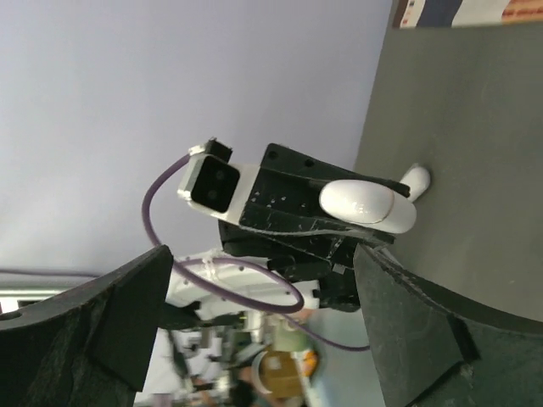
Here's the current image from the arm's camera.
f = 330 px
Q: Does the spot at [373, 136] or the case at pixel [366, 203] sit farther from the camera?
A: My answer is the spot at [373, 136].
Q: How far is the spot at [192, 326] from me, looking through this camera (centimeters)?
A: Depth: 52.1 centimeters.
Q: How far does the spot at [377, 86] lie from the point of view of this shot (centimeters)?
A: Roughly 66.4 centimeters from the viewpoint.
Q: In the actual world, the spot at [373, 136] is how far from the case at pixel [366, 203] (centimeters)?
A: My estimate is 54.6 centimeters.
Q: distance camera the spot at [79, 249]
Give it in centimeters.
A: 78.2 centimeters or so.
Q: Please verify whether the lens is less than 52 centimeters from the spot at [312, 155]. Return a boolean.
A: False
